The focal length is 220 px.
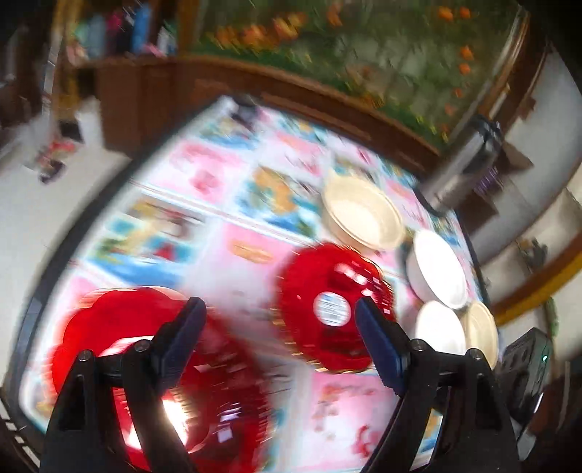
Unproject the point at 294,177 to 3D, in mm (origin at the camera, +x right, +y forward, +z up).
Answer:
(26, 386, 108)

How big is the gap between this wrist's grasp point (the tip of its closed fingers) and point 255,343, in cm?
11.3

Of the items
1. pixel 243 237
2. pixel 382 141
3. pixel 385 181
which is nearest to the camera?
pixel 243 237

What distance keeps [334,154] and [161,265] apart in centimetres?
43.1

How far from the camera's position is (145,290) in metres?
0.167

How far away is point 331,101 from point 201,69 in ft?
2.468

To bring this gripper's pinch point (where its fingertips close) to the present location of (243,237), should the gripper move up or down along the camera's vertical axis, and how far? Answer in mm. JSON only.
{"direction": "up", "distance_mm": 37}

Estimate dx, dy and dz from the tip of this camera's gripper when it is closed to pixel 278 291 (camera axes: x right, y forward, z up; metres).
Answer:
(-0.001, 0.096, -0.019)

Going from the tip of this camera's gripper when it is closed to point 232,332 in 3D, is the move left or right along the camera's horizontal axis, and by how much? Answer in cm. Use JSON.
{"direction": "left", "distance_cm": 4.8}

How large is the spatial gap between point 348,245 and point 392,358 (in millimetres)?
256

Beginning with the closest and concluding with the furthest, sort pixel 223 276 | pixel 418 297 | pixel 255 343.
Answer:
pixel 255 343 → pixel 223 276 → pixel 418 297

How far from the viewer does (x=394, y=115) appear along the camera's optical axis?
1.036 metres

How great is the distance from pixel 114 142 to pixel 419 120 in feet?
6.813

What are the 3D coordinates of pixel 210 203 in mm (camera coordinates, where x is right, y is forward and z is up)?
(-96, 299, 49)

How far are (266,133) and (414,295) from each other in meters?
0.433

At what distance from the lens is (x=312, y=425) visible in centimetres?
17.1

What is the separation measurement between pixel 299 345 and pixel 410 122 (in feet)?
4.569

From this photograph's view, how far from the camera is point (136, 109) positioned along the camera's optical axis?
1004 millimetres

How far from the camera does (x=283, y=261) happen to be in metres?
0.280

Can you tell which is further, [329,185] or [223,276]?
[329,185]

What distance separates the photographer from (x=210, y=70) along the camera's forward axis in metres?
0.950

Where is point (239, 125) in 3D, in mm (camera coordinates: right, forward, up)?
(-88, 447, 250)

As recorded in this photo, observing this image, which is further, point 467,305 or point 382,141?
point 382,141

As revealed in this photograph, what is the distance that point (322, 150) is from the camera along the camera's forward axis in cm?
48.0

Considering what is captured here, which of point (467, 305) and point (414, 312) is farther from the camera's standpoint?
point (467, 305)

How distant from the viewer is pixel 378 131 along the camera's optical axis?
109.9 cm

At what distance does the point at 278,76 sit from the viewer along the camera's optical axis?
3.121ft
